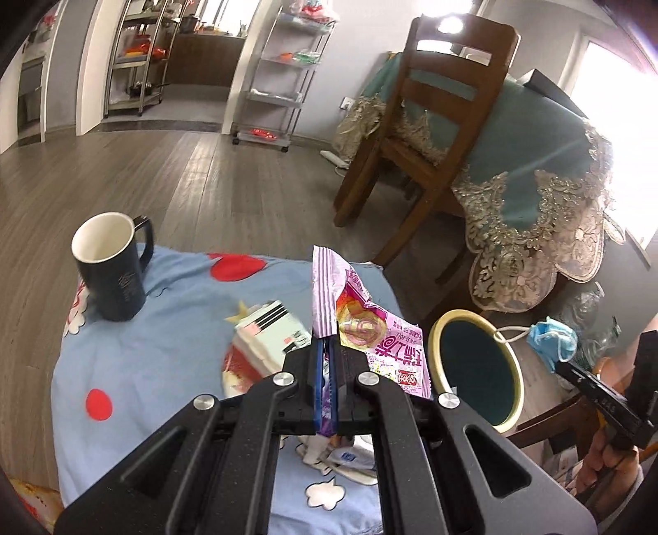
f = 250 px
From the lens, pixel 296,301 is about 37.5 centimeters away.
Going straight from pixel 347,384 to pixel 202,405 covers 4.7 centimeters.
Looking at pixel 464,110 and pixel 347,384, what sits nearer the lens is pixel 347,384.
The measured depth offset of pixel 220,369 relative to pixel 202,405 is 20.2 centimeters.
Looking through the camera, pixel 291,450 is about 22.7 centimeters away.
